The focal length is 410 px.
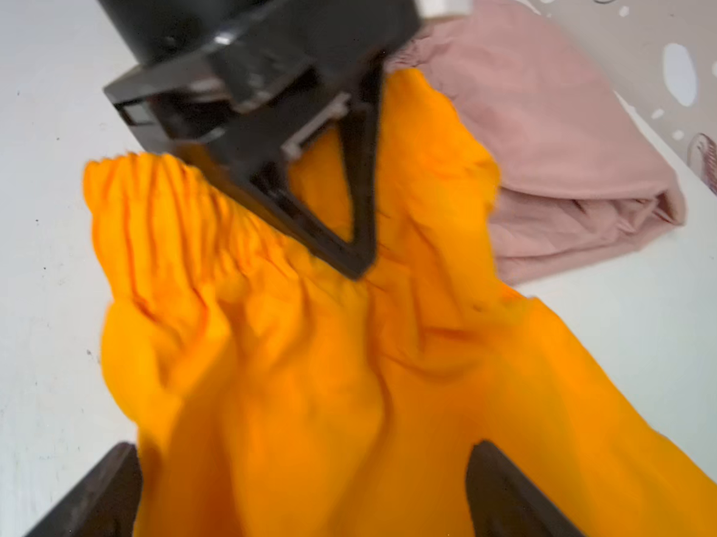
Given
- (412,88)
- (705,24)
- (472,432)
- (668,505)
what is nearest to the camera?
(412,88)

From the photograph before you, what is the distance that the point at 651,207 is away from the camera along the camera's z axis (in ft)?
1.189

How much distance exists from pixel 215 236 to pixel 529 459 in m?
0.177

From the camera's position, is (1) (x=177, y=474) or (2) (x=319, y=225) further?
(2) (x=319, y=225)

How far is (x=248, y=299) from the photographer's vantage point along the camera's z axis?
12.9 centimetres

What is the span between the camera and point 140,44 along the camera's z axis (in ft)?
0.310

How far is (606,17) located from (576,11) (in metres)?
0.039

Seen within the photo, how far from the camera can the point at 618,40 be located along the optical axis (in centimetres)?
51.5

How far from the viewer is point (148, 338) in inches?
4.07

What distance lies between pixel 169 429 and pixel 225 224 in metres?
0.055

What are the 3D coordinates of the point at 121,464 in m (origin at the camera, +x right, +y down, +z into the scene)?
(-0.049, 0.038, 0.083)

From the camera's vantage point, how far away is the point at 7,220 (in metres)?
0.216

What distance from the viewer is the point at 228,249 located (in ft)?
0.409

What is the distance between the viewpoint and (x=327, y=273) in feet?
0.502

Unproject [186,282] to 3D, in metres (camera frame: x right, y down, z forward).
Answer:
(-0.050, 0.003, 0.113)

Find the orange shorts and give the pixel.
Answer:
(293, 374)

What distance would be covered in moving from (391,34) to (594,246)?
310mm

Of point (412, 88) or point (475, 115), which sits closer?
point (412, 88)
